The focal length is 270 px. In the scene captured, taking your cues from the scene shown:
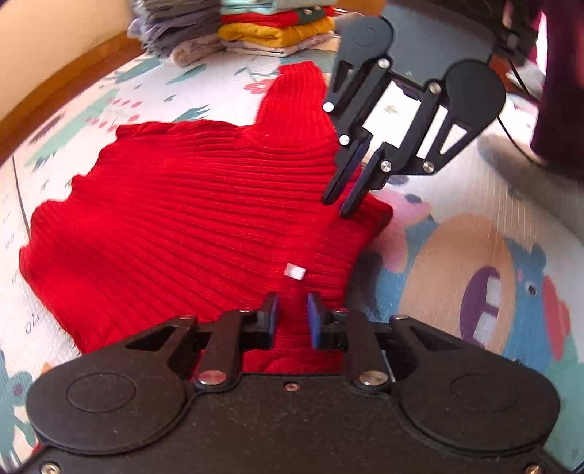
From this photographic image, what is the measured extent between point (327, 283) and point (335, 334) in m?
0.074

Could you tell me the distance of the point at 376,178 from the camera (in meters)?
0.171

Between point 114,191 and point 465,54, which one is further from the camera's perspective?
point 114,191

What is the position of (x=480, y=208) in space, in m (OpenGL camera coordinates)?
(0.182, 0.026, -0.219)

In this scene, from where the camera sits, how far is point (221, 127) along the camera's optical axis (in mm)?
291

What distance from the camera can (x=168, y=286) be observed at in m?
0.184

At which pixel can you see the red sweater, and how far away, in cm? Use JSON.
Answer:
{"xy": [183, 219], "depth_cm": 22.2}

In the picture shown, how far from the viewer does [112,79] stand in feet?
2.087

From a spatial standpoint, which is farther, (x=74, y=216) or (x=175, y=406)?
(x=74, y=216)

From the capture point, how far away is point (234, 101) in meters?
0.372

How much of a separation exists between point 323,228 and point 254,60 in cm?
47.8

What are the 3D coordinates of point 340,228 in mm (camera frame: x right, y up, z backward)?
(34, 5, -194)

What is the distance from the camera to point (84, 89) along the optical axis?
2.208 ft

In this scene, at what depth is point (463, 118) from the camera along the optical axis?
0.128m

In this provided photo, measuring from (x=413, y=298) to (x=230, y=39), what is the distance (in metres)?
0.617

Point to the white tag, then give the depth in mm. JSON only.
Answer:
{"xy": [295, 272], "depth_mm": 176}

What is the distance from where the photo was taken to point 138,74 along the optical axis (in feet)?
1.935

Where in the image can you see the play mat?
(22, 310)

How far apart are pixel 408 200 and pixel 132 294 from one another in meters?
0.248

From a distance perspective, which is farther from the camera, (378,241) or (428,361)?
(378,241)
